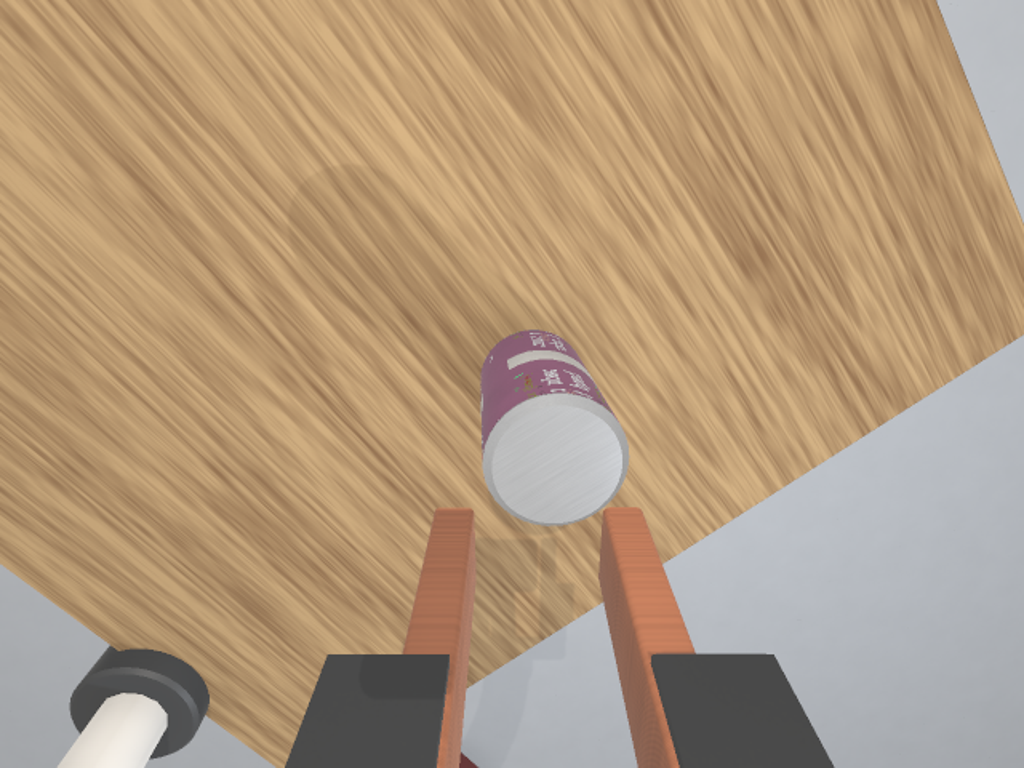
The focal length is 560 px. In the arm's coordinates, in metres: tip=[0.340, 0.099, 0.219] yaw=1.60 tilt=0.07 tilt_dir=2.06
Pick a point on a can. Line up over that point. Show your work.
Can: pixel (548, 432)
Going straight down, the gripper lands at: (499, 324)
Offset right in the picture ~ 0.015 m
Offset up in the picture ~ -0.018 m
Picture right, in the arm's axes = (cos(yaw), sin(yaw)) = (cos(1.60), sin(1.60)) = (-0.029, 1.000)
Picture up, in the arm's axes = (-sin(yaw), cos(yaw)) = (-1.000, -0.029)
Move = offset right * picture right + offset up * picture up = 0.015 * (-0.029, 1.000) + (-0.018) * (-1.000, -0.029) = (0.018, 0.016) m
Target = tip + move = (0.340, 0.099) + (0.018, 0.016) = (0.358, 0.115) m
Distance to move = sqrt(0.018**2 + 0.016**2) = 0.024 m
Lined up before the move (within 0.02 m)? 0.024 >= 0.02, so no
